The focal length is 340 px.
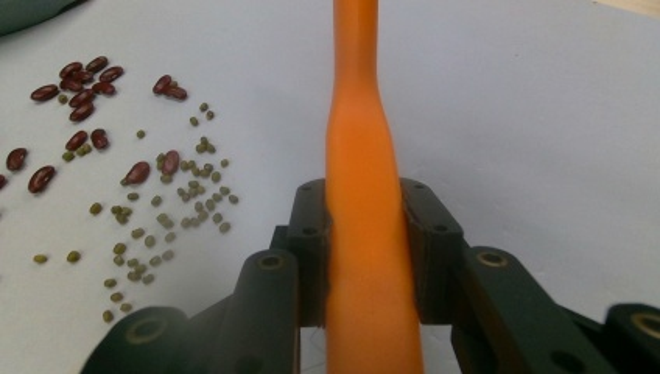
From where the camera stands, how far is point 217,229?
6.54 inches

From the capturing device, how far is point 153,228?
16.8cm

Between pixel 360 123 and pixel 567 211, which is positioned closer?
pixel 360 123

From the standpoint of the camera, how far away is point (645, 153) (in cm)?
17.7

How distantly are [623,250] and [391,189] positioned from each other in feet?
0.455

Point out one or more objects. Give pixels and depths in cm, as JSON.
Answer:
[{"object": "orange handle", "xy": [361, 156], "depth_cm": 8.4}]

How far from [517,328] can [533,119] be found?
6.97 inches

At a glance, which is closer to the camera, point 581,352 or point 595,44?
point 581,352

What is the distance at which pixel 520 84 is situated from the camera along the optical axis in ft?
0.673

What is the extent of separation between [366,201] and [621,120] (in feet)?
0.626

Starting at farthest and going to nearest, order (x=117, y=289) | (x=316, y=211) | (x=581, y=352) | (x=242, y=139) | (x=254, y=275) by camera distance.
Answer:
(x=242, y=139), (x=117, y=289), (x=316, y=211), (x=254, y=275), (x=581, y=352)

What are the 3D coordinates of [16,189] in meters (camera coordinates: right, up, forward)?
(-0.171, -0.002, 0.184)

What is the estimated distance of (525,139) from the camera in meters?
0.185

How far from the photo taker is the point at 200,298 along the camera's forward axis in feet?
0.492

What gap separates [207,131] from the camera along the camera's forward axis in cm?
19.8

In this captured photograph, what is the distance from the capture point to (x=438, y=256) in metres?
0.073

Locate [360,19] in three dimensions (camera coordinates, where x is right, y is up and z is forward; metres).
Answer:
(0.008, 0.042, 0.086)

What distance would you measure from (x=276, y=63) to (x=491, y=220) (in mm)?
162
